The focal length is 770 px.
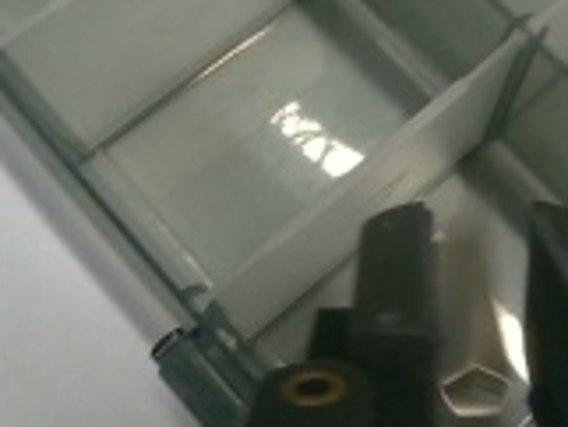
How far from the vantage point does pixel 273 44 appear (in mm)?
160

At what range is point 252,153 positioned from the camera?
0.15m

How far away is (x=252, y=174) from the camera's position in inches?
6.01

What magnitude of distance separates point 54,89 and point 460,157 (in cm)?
7.3

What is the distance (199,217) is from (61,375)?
38 mm

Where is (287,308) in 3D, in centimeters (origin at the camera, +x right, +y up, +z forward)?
(0.1, -1.7, 13.7)

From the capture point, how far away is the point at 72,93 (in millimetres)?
136

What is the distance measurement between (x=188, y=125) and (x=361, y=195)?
0.07 meters

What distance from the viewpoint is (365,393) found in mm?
68

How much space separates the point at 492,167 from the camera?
0.482 ft

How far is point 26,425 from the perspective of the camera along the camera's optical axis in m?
0.14

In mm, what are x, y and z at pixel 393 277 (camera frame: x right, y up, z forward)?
(12, -7, 85)

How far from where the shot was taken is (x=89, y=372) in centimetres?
14.5

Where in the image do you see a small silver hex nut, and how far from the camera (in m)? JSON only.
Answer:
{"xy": [474, 393], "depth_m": 0.123}

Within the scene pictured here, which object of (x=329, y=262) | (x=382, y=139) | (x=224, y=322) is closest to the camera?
(x=224, y=322)

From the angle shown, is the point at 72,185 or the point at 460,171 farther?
the point at 460,171

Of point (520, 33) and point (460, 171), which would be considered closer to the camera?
point (520, 33)

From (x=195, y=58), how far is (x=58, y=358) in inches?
2.42
